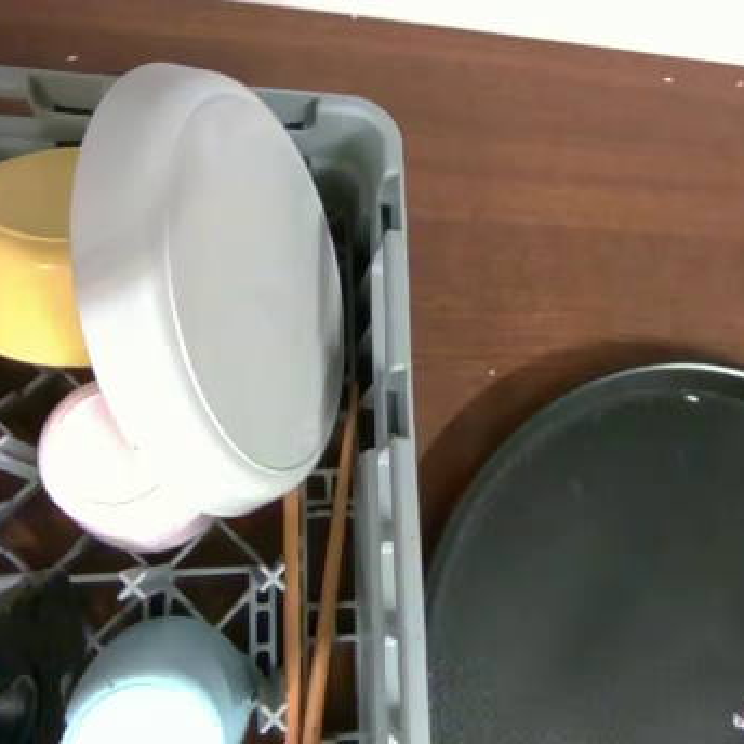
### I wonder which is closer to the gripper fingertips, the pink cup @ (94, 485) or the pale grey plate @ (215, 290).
Go with the pale grey plate.

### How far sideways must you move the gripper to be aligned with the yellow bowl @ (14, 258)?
About 16.1 cm left, I think.

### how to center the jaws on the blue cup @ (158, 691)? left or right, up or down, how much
Shift 9.5 cm left and 14.2 cm down.

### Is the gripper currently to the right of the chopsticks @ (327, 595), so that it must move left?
Yes.

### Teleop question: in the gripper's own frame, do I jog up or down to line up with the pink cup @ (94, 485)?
In the gripper's frame, the vertical direction toward the pink cup @ (94, 485) is down.

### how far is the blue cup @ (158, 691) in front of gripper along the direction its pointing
9.8 cm ahead.

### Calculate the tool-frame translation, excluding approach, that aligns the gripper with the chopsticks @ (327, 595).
The gripper should go 5.0 cm left and 18.9 cm down.

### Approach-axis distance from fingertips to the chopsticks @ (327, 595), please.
Still 19.0 cm.

